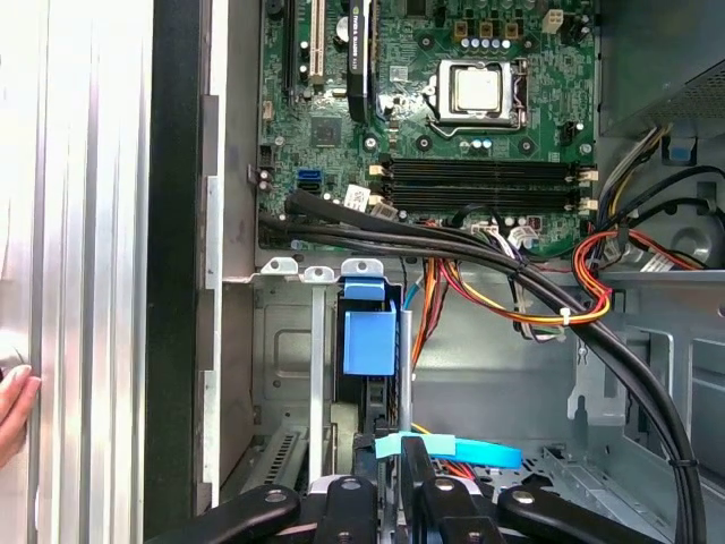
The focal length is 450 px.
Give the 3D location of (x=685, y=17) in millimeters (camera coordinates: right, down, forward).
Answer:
(180, -145, 247)

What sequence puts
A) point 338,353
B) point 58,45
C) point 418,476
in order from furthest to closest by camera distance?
point 58,45 → point 338,353 → point 418,476

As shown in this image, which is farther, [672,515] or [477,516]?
[672,515]

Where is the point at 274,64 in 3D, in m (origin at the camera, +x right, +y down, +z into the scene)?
(-0.065, -0.157, 0.327)

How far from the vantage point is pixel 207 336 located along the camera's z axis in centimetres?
17.4

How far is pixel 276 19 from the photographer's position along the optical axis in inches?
12.84

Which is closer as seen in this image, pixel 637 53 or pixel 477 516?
pixel 477 516

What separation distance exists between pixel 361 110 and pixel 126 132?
0.632ft

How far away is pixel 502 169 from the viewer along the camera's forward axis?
32.3 cm

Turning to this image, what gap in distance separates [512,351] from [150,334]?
0.27m

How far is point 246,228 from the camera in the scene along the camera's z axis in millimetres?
298

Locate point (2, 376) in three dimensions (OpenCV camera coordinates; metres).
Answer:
(-0.270, 0.074, 0.332)

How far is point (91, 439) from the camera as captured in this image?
1.127 ft

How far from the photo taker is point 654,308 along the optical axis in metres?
0.26

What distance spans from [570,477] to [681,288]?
0.463 ft

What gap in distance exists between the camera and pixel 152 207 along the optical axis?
0.17 meters

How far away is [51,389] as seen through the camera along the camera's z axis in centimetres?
34.3

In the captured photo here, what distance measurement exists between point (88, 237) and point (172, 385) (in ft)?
0.77

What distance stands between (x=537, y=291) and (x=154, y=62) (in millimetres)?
223

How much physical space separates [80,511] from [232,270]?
0.25 m

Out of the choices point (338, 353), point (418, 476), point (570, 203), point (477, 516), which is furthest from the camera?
point (570, 203)

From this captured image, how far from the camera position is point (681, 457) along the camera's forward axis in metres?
0.21

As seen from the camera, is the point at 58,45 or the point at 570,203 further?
the point at 58,45
